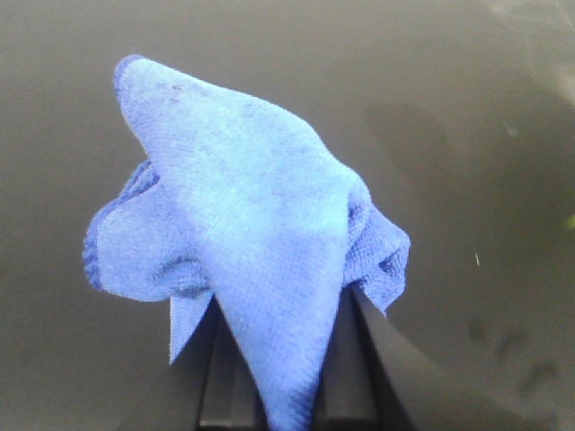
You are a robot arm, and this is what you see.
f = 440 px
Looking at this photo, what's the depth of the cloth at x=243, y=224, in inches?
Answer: 4.1in, roughly.
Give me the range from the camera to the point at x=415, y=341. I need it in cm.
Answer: It's roughly 34.7cm from the lens.
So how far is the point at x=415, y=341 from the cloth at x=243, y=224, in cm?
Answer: approx 28.5cm
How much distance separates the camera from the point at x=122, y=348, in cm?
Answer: That's 31.6cm.
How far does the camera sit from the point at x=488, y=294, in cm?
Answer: About 38.0cm from the camera.
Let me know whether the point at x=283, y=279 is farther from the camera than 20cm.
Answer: no
